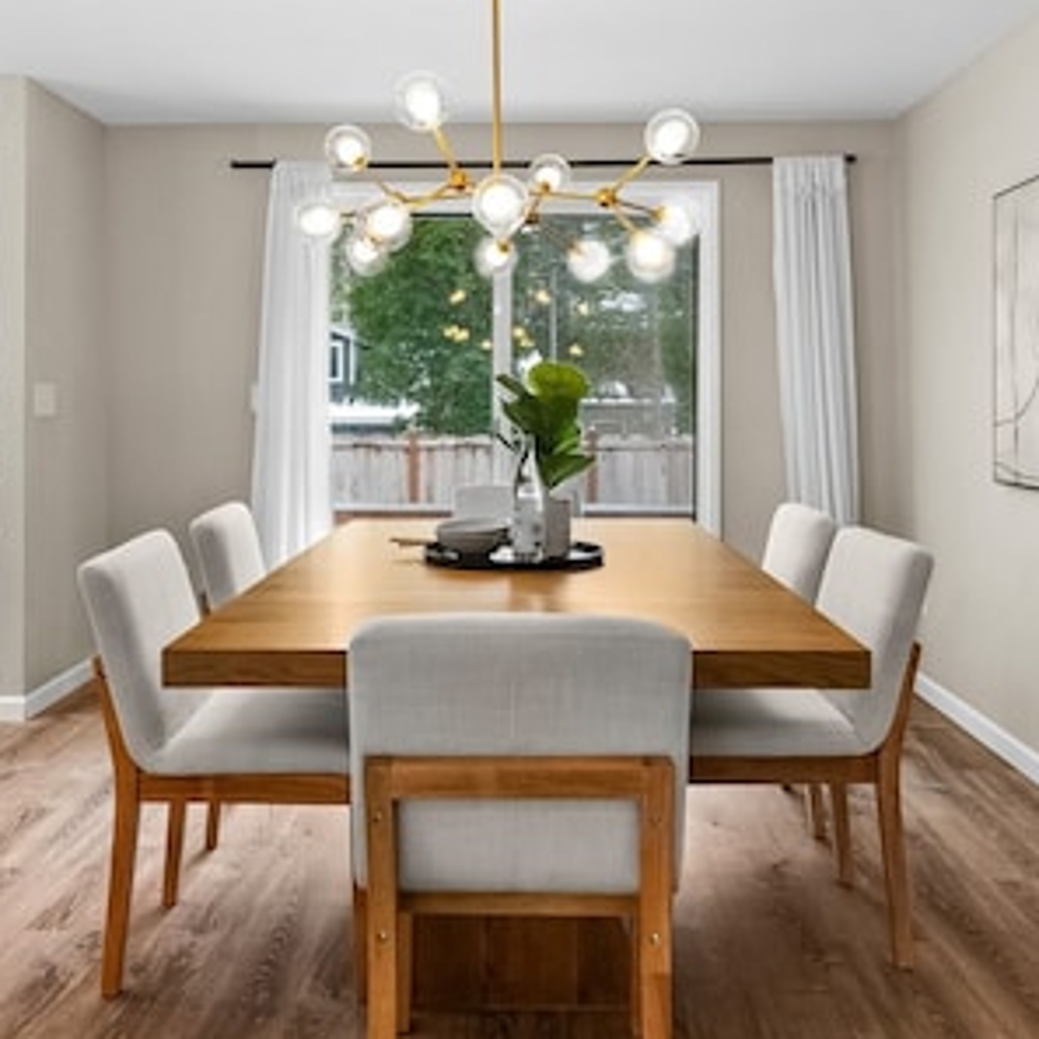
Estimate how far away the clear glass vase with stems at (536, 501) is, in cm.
310.5
